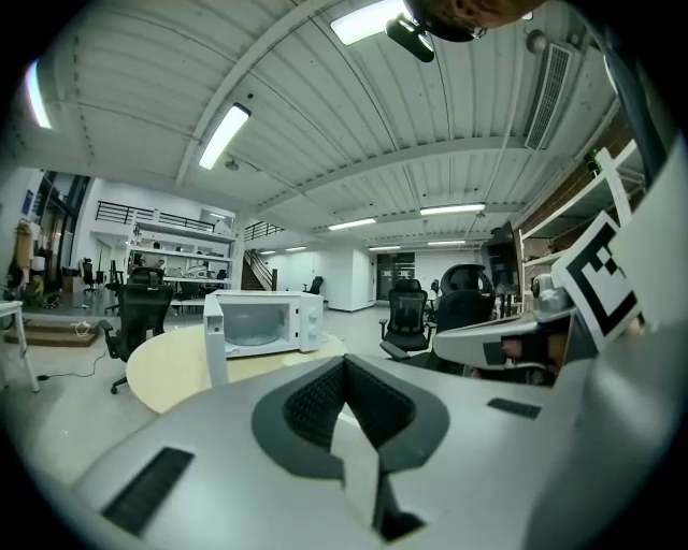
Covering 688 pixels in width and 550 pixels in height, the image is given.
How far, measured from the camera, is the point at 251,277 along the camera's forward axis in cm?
538.5

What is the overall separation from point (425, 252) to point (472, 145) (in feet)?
14.116

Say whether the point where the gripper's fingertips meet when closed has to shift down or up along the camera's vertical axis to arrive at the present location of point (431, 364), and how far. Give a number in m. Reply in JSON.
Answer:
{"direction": "down", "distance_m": 0.417}

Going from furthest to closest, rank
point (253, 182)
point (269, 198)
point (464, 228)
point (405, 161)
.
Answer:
point (464, 228) → point (269, 198) → point (253, 182) → point (405, 161)

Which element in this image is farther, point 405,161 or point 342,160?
point 342,160

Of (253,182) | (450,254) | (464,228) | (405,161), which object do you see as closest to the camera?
(405,161)

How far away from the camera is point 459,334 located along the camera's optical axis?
0.130 metres

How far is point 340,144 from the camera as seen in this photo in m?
1.881

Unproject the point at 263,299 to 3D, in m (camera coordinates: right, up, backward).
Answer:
(-0.312, -0.093, -0.606)

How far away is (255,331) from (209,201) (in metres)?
3.613

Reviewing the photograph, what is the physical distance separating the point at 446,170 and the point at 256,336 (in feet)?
10.752

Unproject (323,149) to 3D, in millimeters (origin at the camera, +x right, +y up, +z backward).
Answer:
(-282, 1816, -1985)

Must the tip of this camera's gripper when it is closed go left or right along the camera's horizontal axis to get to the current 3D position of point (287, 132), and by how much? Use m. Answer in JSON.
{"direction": "left", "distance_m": 0.711}

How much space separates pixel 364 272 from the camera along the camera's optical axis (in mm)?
6014

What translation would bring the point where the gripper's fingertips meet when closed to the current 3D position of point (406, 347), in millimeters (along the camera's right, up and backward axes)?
(706, -746, -1546)

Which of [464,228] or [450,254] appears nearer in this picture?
[464,228]

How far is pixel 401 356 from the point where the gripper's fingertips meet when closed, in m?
0.913

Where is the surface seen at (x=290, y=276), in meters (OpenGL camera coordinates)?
(-1.959, -0.028, -5.978)

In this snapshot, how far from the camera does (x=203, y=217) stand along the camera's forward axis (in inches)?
160.81

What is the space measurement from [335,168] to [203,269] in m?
2.933

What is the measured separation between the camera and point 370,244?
5.995 meters

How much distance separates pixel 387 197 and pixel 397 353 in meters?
3.278

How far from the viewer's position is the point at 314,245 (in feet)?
20.238

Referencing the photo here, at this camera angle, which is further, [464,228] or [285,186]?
[464,228]

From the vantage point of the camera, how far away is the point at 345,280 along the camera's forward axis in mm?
5760

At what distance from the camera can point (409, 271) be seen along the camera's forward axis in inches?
216.43

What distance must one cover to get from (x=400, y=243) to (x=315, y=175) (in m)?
4.000
